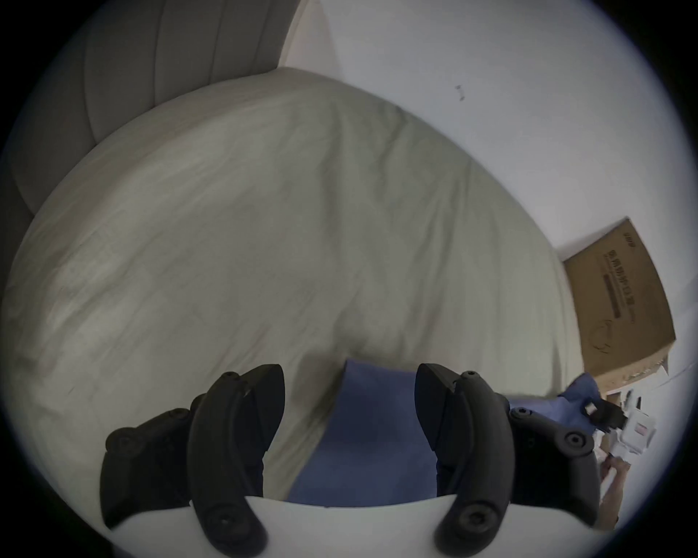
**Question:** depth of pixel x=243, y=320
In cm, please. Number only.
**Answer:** 11.2

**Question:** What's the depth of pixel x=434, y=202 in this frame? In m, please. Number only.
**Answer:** 0.243

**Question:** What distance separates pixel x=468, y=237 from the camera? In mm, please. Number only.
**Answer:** 244

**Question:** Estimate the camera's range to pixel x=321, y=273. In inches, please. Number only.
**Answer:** 5.6

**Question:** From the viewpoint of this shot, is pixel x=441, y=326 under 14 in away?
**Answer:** yep

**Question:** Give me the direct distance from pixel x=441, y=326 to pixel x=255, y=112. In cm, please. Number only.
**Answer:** 34.3

